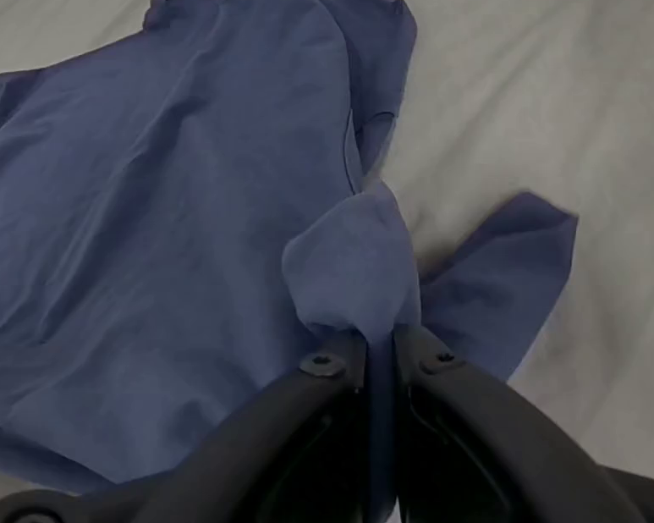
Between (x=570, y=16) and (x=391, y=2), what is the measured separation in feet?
0.423

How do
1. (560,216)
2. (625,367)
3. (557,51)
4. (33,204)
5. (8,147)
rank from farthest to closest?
(8,147) > (33,204) > (557,51) > (560,216) > (625,367)

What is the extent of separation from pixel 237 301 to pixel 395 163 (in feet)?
0.377

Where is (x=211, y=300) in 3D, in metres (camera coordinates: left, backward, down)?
(0.057, -0.237, 0.021)

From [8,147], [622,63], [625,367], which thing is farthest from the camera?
[8,147]

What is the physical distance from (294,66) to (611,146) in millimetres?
193

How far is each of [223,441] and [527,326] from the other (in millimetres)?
153

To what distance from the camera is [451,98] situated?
0.892ft

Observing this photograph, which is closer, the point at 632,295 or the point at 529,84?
the point at 632,295

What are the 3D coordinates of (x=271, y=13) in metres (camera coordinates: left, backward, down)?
(0.043, -0.300, -0.168)

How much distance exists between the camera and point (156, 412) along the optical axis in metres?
0.218

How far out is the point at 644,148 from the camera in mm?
215

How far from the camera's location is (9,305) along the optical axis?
0.271 m

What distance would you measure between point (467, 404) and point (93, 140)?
32.2cm

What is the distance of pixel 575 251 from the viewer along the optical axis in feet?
0.684

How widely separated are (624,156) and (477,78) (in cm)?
10.5

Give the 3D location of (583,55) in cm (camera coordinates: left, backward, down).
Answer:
(-16.1, -25.0, -12.2)

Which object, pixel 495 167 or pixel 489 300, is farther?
pixel 495 167

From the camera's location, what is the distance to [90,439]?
22.1cm

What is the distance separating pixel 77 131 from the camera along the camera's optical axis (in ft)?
1.060

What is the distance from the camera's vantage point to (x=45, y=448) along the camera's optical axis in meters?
0.227

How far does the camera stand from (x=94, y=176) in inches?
11.84
